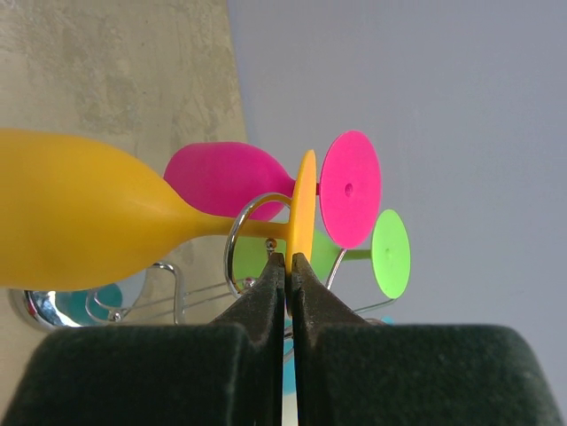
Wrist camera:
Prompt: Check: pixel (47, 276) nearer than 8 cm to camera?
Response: No.

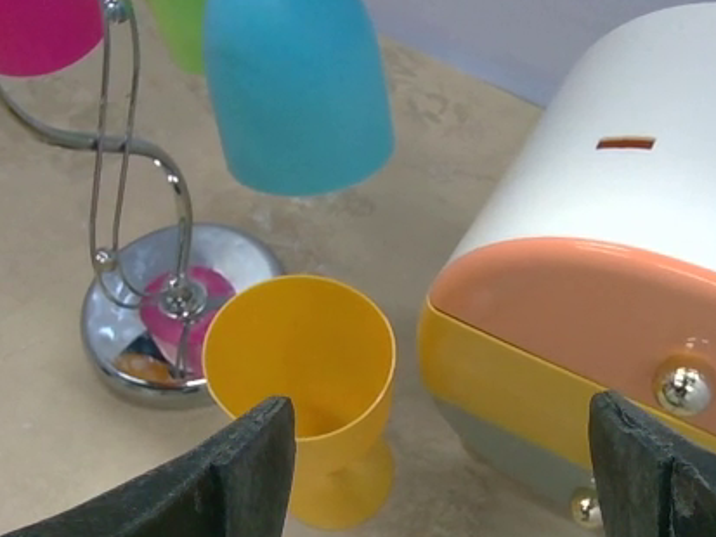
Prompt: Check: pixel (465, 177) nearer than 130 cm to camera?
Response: Yes.

